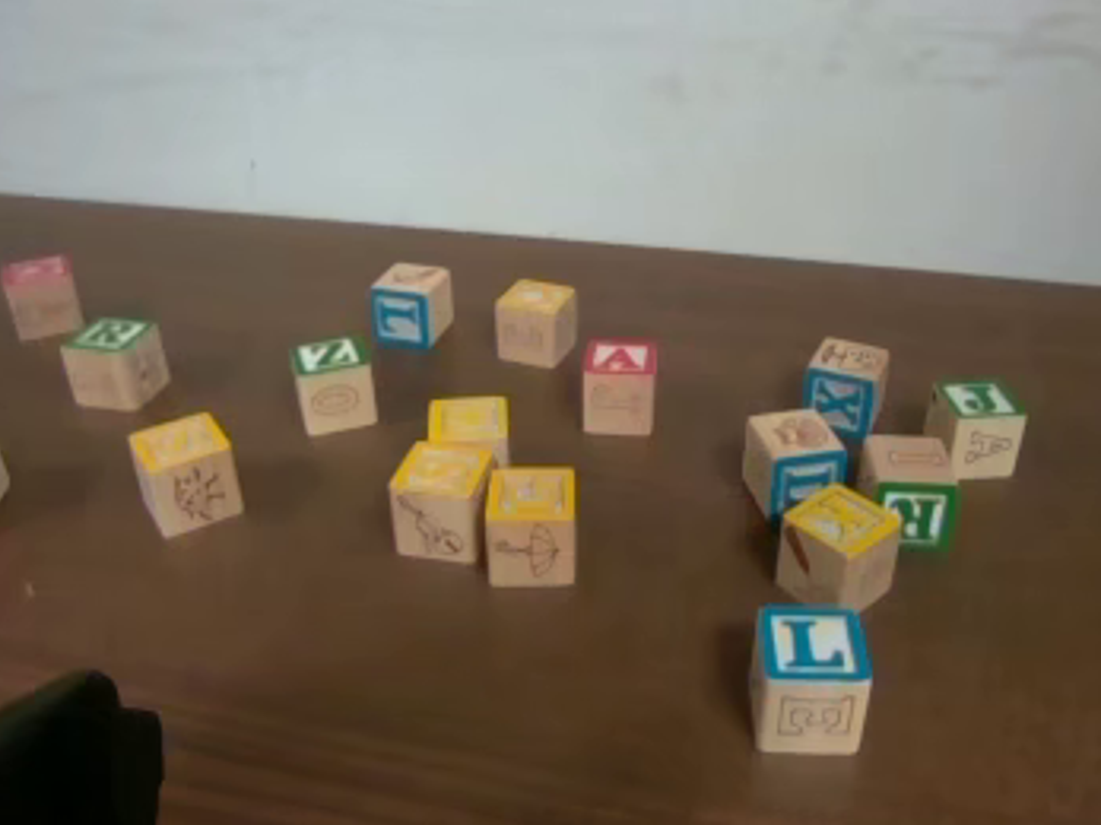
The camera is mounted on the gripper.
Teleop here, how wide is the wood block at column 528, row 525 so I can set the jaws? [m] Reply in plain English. For the wood block at column 528, row 525, the width is 0.030 meters.
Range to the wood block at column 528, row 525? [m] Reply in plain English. The wood block at column 528, row 525 appears at a camera distance of 0.354 meters.
